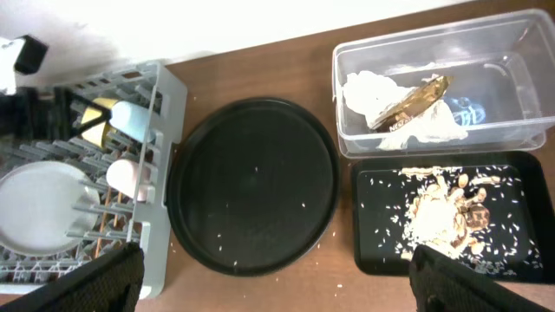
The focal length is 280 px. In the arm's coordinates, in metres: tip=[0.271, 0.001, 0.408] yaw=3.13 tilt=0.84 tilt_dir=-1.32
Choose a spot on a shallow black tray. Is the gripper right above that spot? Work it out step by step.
Shallow black tray: at (378, 260)
Going straight down, the gripper lands at: (343, 264)
Offset right in the image ~ 0.056 m
Offset up in the image ~ 0.006 m
Image right, in the arm's axes = (cos(yaw), sin(yaw)) = (cos(3.13), sin(3.13)) = (-1.000, 0.012)
Image up, in the arm's axes = (-sin(yaw), cos(yaw)) = (-0.012, -1.000)
Move = offset right * image right + offset up * image up = 0.056 * (-1.000, 0.012) + 0.006 * (-0.012, -1.000) = (-0.056, -0.005) m
Target = tip + move = (0.271, 0.001) + (-0.056, -0.005) = (0.215, -0.004) m
Distance to move = sqrt((-0.056)**2 + (-0.005)**2) = 0.056 m
Lined up (within 0.02 m)? 0.056 >= 0.02, so no
